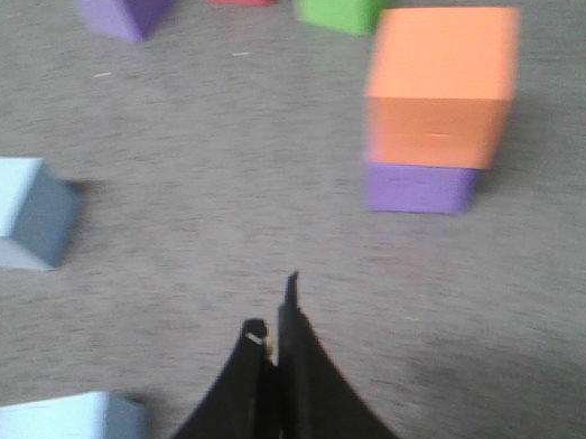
Checking the surface at (x=197, y=62) against the surface at (x=470, y=316), the farther from the camera turns out to be the surface at (x=197, y=62).
The actual distance between the surface at (x=197, y=62) and the surface at (x=177, y=377) is close to 266 millimeters.
The Euclidean distance from the surface at (x=556, y=140) to the surface at (x=470, y=316) measures 141 millimeters.
From the look of it, the surface at (x=321, y=310) is 354 millimeters from the camera.
The surface at (x=177, y=377) appears at a camera distance of 349 millimeters.
The estimated depth of the surface at (x=545, y=319) from the camera is 333 millimeters.
